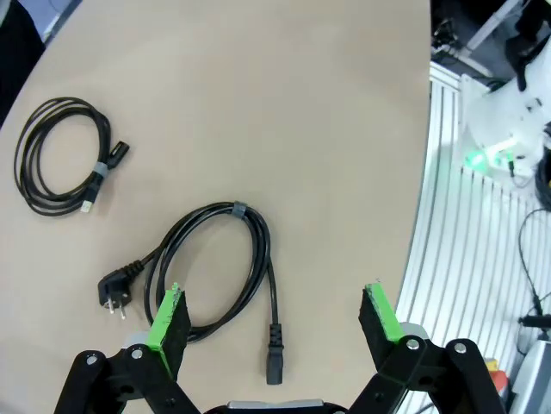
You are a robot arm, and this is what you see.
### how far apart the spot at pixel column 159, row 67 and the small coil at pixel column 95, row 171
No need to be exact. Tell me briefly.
Estimated: 163 mm.

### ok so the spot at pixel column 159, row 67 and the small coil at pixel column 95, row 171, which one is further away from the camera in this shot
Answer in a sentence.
The spot at pixel column 159, row 67, it's more distant.

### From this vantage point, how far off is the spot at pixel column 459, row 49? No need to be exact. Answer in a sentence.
The depth is 1433 mm.

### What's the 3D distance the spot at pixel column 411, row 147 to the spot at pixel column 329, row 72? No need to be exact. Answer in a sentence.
The distance is about 148 mm.

